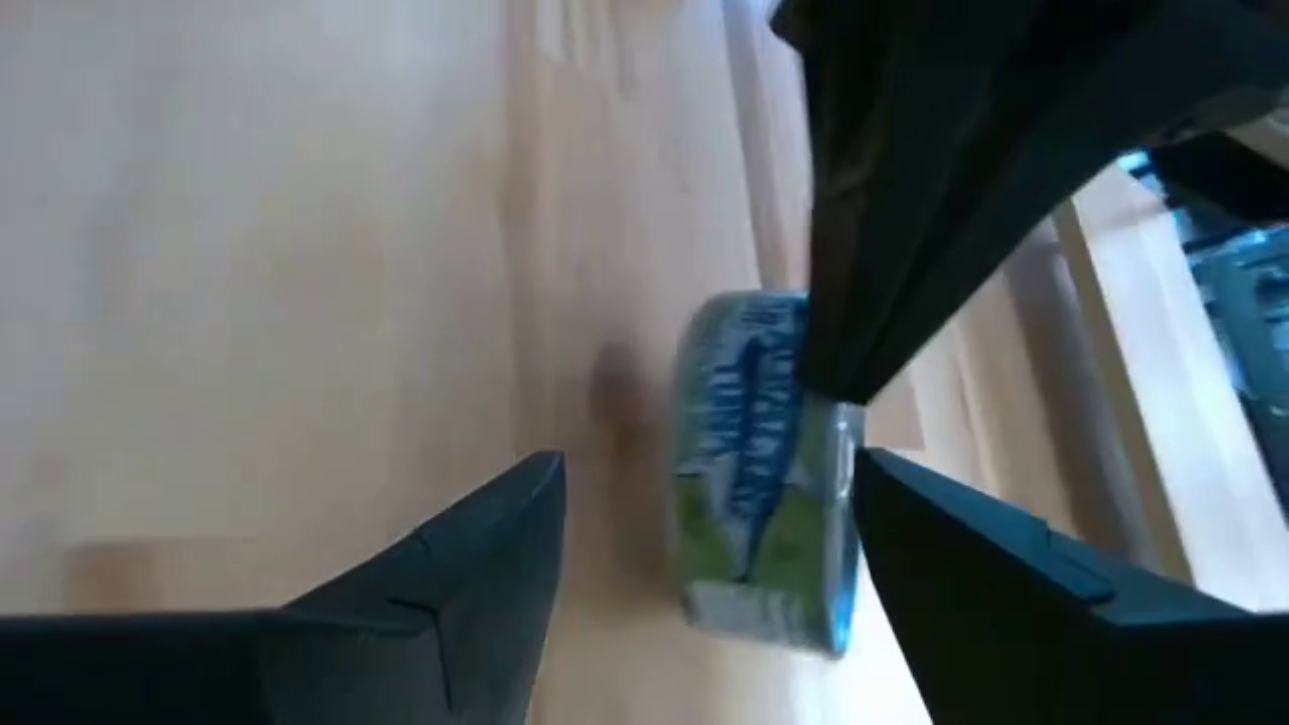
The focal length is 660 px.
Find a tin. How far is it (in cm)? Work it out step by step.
Location: (766, 474)
Endpoints: (761, 639), (772, 293)
Size in the image = √((772 - 761)² + (639 - 293)²) = 346 px
Actual size ≈ 6.8 cm
Depth = focal length × actual size / size in the image = 660 × 6.8 / 346 = 13.0 cm
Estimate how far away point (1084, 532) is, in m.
0.336
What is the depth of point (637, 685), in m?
0.159
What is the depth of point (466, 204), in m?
0.168
